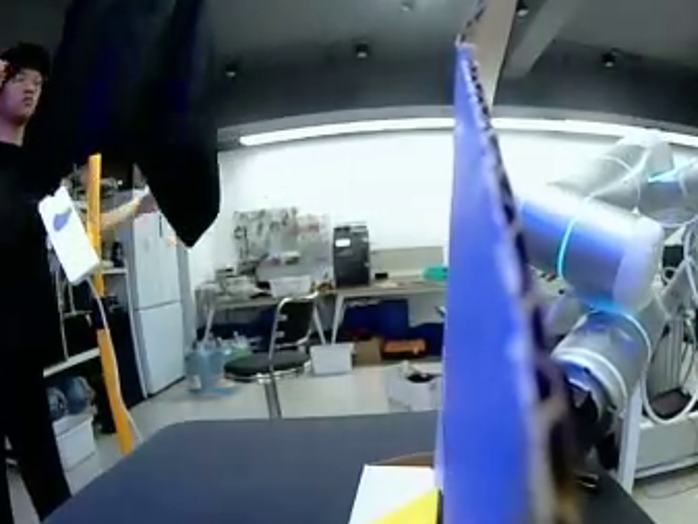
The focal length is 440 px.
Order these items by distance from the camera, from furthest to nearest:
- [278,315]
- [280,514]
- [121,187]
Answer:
1. [121,187]
2. [278,315]
3. [280,514]

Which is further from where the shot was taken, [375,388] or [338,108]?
[338,108]

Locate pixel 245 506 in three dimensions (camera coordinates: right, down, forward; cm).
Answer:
(-12.8, 25.8, 42.0)

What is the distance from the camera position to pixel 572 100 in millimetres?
4221

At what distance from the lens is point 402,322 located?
4.527 metres

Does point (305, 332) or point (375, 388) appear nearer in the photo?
point (305, 332)

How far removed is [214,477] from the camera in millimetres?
498

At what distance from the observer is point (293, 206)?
5095mm

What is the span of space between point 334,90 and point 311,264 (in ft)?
6.467

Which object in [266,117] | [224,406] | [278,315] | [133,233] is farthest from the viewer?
[266,117]

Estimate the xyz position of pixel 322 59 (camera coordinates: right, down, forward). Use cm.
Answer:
(-40.9, -230.4, 461.7)

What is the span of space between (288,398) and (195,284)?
2092 millimetres

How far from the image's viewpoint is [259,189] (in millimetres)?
5166

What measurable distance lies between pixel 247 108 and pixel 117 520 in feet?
16.267

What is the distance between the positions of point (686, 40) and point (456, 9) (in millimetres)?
2354

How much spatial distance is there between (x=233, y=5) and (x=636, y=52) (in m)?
4.096

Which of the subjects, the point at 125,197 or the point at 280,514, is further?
the point at 125,197

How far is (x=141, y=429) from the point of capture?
2943 millimetres

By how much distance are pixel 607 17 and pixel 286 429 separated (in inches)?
171.39

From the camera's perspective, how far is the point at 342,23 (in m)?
3.826

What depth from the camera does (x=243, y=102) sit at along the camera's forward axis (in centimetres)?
480.3

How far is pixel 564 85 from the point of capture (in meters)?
4.232

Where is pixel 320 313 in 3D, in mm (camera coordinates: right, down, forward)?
(-318, 548, 4716)
